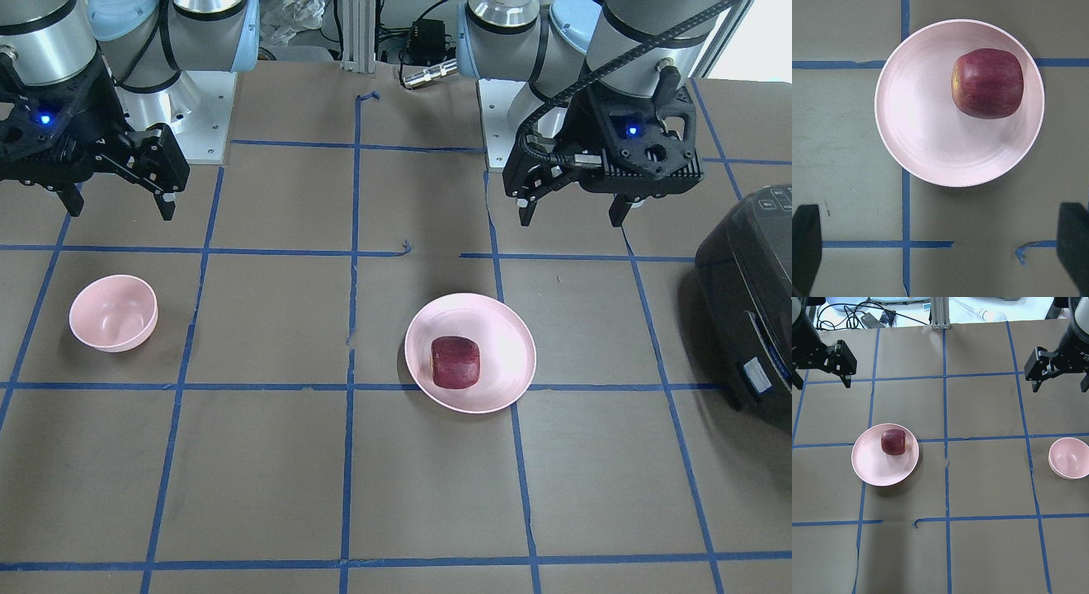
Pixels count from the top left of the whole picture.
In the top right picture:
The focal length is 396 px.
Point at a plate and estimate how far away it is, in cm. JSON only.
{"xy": [920, 136], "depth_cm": 48.5}
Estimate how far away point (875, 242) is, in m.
0.524
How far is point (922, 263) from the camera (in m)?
0.528
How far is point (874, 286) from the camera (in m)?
0.537
